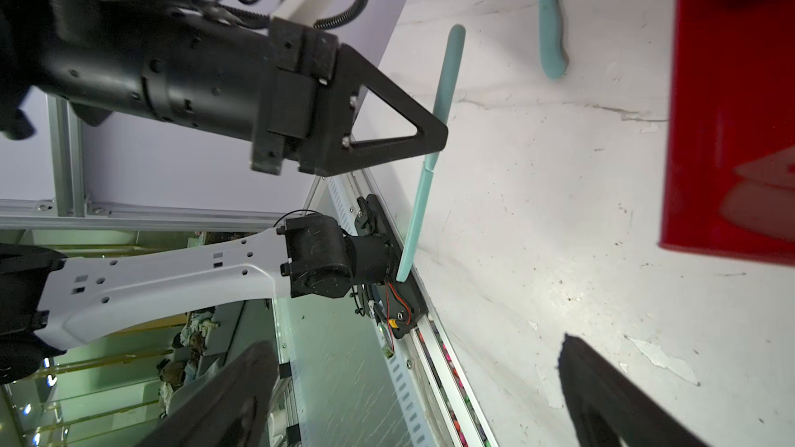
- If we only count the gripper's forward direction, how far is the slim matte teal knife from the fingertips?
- 22.6 cm
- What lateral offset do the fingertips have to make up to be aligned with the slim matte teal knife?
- right: 12.5 cm
